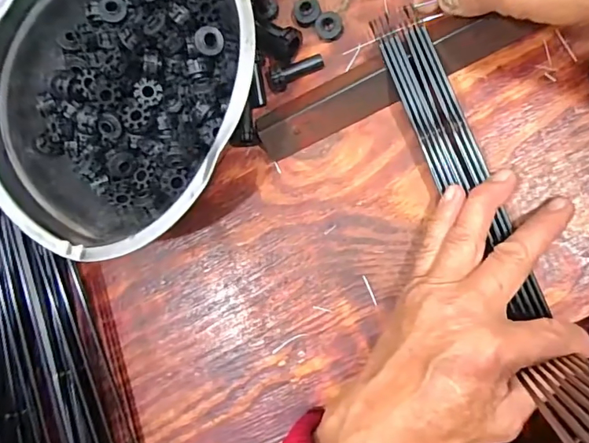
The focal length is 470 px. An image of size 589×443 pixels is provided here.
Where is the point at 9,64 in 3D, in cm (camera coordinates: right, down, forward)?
(-19.6, -10.8, 31.7)

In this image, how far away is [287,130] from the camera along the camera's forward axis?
1.013ft

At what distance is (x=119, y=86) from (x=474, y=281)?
10.01 inches

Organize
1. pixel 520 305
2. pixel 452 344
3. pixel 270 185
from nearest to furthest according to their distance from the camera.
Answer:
pixel 452 344
pixel 520 305
pixel 270 185

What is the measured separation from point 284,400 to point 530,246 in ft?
0.601

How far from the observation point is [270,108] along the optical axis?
32.7cm

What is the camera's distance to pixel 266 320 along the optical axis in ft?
1.066

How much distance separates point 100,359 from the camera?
336 millimetres

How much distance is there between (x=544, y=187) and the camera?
29.6 cm

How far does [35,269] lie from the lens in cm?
33.3

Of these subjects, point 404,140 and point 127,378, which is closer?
point 404,140

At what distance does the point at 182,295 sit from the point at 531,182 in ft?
0.799

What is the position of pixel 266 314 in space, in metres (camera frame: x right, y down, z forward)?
(-0.019, 0.062, 0.326)

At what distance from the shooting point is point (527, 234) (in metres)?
0.270

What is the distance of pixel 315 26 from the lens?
31.6 cm

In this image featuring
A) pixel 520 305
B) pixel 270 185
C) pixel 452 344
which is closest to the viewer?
pixel 452 344

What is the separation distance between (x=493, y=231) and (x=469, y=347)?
0.257 feet

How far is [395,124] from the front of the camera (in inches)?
12.20

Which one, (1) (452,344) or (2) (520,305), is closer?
(1) (452,344)

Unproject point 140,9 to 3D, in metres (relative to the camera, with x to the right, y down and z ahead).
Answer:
(-0.108, -0.148, 0.319)

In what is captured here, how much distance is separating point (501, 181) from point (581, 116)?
0.074 m

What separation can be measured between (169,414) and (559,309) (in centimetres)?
26.2

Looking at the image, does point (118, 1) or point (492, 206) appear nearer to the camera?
point (492, 206)
